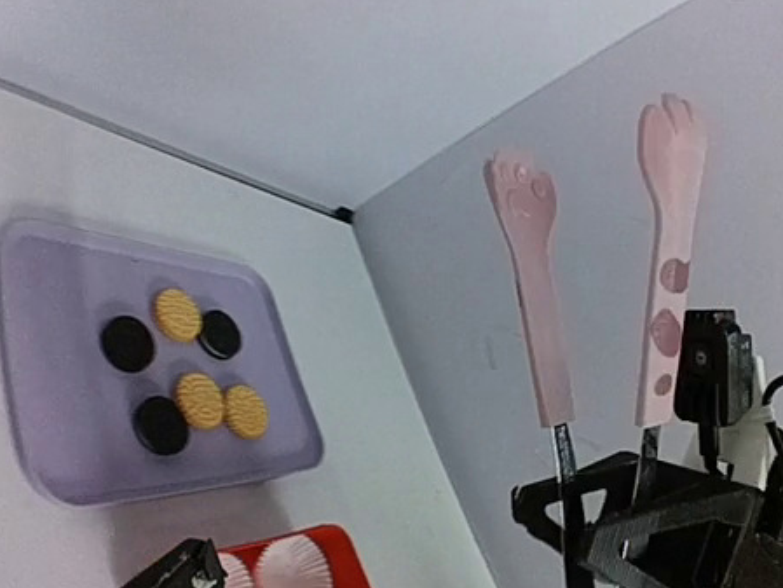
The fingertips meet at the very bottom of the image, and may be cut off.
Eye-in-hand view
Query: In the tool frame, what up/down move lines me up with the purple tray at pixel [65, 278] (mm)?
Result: down 77 mm
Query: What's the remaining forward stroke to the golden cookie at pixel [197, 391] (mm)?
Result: 299 mm
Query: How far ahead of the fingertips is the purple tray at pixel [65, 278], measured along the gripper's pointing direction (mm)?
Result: 283 mm
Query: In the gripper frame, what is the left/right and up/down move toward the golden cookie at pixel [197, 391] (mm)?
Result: left 228 mm, down 187 mm
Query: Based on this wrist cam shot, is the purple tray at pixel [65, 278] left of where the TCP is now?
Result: yes
